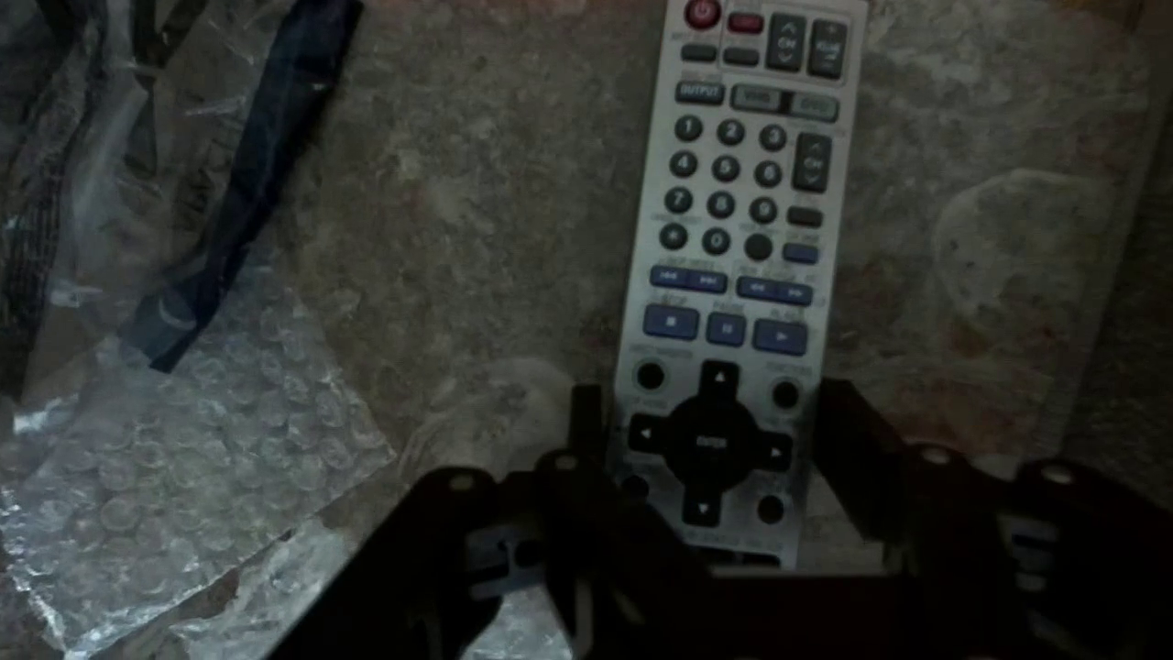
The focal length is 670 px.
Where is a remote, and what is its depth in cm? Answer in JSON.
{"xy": [739, 260], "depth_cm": 16.3}
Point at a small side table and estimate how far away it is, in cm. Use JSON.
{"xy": [476, 175], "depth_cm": 19.0}
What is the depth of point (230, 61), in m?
0.175
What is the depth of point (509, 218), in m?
0.189
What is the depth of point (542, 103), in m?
0.189
